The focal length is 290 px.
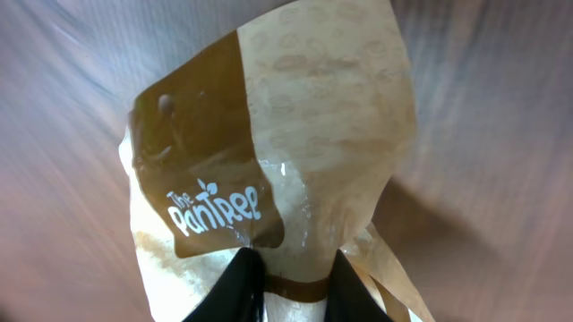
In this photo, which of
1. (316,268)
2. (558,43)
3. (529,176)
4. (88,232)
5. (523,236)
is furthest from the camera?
(88,232)

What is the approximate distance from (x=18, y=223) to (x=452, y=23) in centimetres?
28.2

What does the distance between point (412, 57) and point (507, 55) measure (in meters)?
0.037

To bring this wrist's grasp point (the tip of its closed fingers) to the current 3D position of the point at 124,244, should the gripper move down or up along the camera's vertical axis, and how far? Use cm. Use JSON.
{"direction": "down", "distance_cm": 2.4}

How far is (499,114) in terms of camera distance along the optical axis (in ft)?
0.423

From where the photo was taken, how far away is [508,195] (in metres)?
0.152

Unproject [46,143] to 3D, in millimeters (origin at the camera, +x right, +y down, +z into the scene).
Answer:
(-134, -10, 160)

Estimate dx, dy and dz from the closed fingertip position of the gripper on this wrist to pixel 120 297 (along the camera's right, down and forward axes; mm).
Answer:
(-138, 79, 144)

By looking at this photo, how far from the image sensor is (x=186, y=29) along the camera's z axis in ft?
0.396

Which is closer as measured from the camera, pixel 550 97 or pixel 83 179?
pixel 550 97

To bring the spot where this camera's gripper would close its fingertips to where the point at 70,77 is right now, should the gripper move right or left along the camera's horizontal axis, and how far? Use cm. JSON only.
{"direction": "left", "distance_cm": 10.3}

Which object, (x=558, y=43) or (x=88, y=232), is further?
(x=88, y=232)

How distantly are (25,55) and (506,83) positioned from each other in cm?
21.5

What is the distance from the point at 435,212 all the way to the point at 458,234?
24 mm

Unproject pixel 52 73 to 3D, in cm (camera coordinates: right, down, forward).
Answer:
(-11.2, -4.2, 13.7)

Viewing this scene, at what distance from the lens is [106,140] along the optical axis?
0.510ft

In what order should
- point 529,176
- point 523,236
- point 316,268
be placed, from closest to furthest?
point 316,268
point 529,176
point 523,236

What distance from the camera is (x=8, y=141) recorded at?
161 millimetres

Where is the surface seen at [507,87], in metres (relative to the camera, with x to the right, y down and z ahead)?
(0.093, -0.032, 0.123)

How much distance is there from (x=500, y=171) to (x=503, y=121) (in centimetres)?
2.9

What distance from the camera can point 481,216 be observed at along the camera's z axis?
161 mm

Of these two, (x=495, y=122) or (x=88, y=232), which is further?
(x=88, y=232)

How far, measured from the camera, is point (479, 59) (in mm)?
118

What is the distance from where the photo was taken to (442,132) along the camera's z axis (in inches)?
5.36

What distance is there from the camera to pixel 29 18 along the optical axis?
4.89 inches

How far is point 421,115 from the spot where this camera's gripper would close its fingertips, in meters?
0.091
